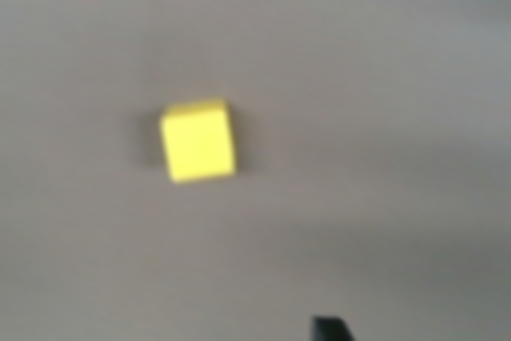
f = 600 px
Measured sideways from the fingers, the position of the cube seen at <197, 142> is three centimetres right.
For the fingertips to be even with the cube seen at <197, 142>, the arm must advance twenty-nine centimetres.
